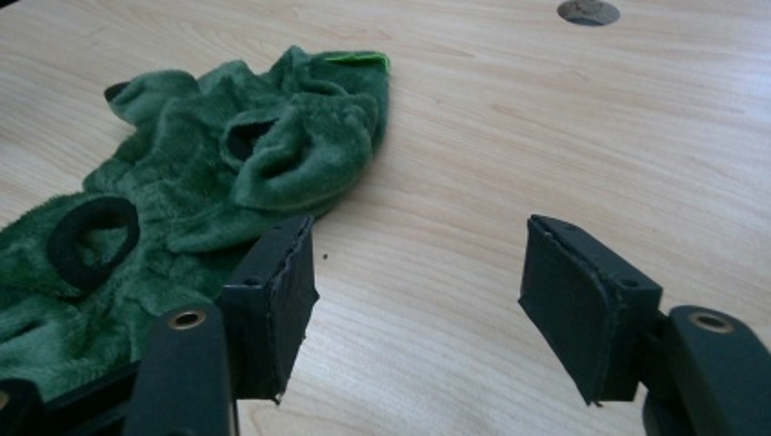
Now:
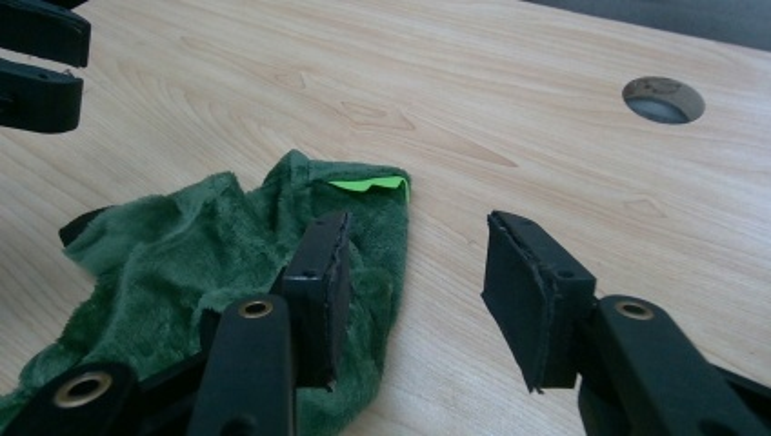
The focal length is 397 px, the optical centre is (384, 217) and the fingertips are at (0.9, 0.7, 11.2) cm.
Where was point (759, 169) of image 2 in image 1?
[659, 49]
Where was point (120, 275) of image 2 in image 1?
[157, 120]
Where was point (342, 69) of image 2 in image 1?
[328, 4]
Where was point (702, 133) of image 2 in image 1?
[618, 31]
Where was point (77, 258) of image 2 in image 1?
[120, 110]
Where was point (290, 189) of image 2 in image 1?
[292, 67]
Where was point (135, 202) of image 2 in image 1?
[167, 71]
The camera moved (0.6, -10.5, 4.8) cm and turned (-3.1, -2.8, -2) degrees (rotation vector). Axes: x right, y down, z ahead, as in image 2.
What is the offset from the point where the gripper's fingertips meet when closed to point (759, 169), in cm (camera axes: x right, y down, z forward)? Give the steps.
Match in image 1: (659, 49)
Lens distortion: small
Corrected for the turn = (659, 49) rotated by (3.1, 2.8, 2) degrees = (703, 27)
Disparity in y = 27 - 169 = -142 px
Pixels from centre = 27 - 217 = -190 px
Depth = (focal length · move down - pixels from centre · move ahead) / disparity = (397 · (-10.5) - (-190) · 4.8) / (-142) = (-4168.5 - (-912)) / (-142) = -3256.5 / (-142) = 22.9 cm
Right of the camera ≈ 21.8 cm
Down from the camera ≈ -2.8 cm
From the fingertips = (right, down, depth) - fingertips = (21.8, -2.8, 22.9) - (0.9, 0.7, 11.2) = (20.9, -3.5, 11.7) cm
Between the fingers? no
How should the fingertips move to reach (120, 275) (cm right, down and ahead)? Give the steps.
Match in image 1: (157, 120)
Lens distortion: small
Corrected for the turn = (157, 120) rotated by (3.1, 2.8, 2) degrees = (183, 92)
Disparity in y = 92 - 275 = -183 px
Pixels from centre = 92 - 217 = -125 px
Depth = (focal length · move down - pixels from centre · move ahead) / disparity = (397 · (-10.5) - (-125) · 4.8) / (-183) = (-4168.5 - (-600)) / (-183) = -3568.5 / (-183) = 19.5 cm
Right of the camera = (x - centre x) · depth / focal length = (120 - 384) · 19.5 / 397 = -13.0 cm
Down from the camera = (y - centre y) · depth / focal length = (275 - 217) · 19.5 / 397 = 2.8 cm
From the fingertips = (right, down, depth) - fingertips = (-13.0, 2.8, 19.5) - (0.9, 0.7, 11.2) = (-13.9, 2.1, 8.3) cm
Between the fingers? no
